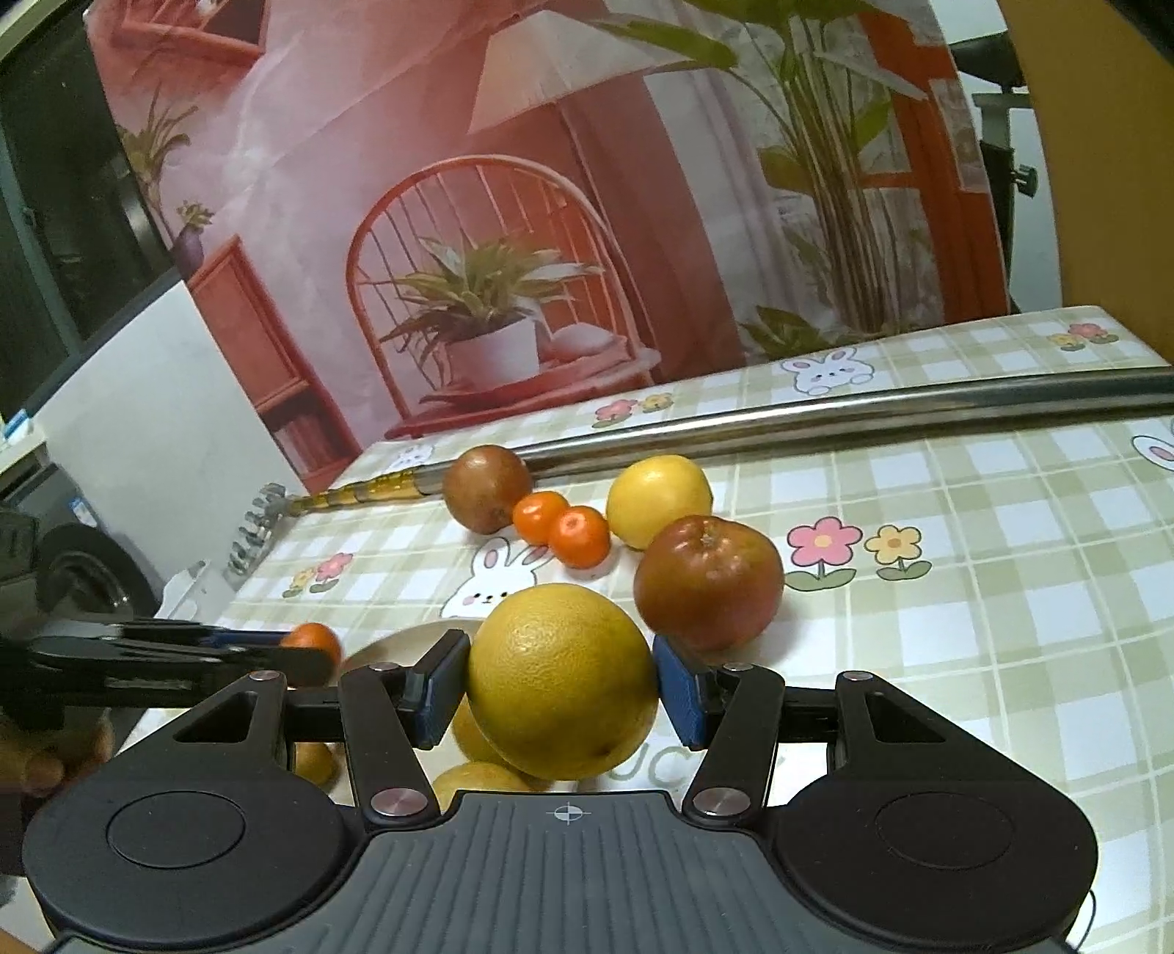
**Question:** How far should the jaws open to grab the big lemon at <560, 667>?
1. 1.8 inches 2. 2.9 inches
**Answer:** 1

**Question:** what depth is the large yellow citrus fruit at <475, 776> at
1. 11.2 inches 2. 3.2 inches 3. 7.4 inches 4. 4.9 inches
**Answer:** 3

